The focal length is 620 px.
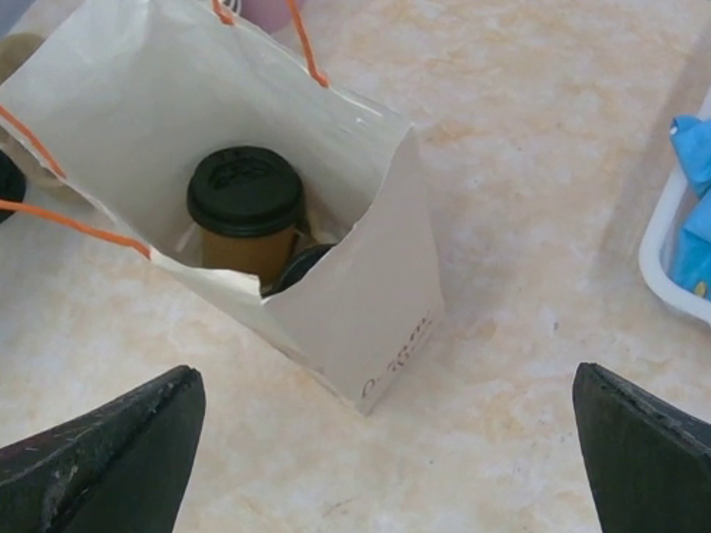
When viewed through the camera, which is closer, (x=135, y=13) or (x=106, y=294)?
(x=135, y=13)

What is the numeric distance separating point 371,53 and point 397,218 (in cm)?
40.0

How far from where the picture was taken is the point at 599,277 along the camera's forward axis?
1.713ft

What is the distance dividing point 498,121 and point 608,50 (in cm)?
14.0

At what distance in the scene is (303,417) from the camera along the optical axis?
0.521 meters

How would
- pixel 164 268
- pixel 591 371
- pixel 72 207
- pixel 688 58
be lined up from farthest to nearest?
pixel 72 207, pixel 688 58, pixel 164 268, pixel 591 371

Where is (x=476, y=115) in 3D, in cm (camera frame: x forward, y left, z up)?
(61.5, -12.1, 15.0)

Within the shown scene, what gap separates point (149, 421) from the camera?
0.384 ft

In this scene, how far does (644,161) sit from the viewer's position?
1.837 ft

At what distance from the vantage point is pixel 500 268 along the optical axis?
54.3 centimetres

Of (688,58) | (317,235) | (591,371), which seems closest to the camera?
(591,371)

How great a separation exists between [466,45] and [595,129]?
0.168m

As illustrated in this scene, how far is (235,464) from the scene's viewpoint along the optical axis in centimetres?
51.6

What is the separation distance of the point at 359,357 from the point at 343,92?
6.77 inches

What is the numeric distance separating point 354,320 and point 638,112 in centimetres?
39.5

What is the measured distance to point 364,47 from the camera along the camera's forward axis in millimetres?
679

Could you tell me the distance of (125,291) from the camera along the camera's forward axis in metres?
0.606

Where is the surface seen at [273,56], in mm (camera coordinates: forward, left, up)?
(352, 45, 116)

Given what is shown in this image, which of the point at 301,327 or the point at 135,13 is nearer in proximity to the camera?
the point at 301,327

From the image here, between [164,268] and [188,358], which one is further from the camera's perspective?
[188,358]

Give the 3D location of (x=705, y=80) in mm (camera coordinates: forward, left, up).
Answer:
(583, -342, 182)

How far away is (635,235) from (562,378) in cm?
14.8

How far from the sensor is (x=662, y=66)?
59.9 cm
